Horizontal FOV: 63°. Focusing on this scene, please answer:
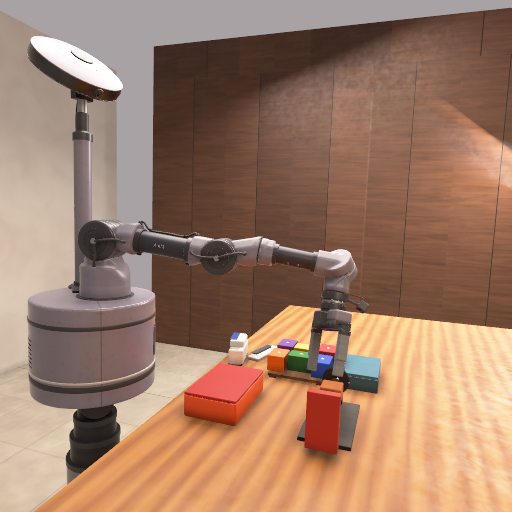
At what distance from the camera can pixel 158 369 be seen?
10.794ft

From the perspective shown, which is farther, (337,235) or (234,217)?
(234,217)

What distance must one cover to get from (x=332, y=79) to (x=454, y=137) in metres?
1.01

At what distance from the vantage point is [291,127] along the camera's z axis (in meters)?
3.36

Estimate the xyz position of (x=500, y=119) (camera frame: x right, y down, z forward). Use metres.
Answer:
(1.696, -0.947, 2.880)

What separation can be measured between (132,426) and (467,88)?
3144 millimetres

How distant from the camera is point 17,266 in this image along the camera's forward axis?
3.17 metres

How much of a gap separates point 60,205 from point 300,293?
7.097ft

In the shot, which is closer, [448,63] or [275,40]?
[448,63]

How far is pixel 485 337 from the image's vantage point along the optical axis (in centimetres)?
181.4

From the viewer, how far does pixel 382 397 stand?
1.18m

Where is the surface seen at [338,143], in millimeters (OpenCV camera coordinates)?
(646, -880, 3248)

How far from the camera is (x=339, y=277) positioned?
1.06 m

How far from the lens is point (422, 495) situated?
76.7 cm

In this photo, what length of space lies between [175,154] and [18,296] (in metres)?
1.73

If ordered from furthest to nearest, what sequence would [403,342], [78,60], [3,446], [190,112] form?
[190,112]
[3,446]
[403,342]
[78,60]

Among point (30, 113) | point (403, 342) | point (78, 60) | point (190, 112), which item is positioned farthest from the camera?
point (190, 112)

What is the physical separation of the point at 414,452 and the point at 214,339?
2955 millimetres

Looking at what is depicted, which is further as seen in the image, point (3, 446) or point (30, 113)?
point (30, 113)

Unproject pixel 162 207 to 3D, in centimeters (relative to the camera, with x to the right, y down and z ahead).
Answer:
(-85.7, -44.5, 380.7)

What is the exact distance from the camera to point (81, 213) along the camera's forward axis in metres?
1.26

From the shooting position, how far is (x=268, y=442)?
0.93 meters

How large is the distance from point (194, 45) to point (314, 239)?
1961mm
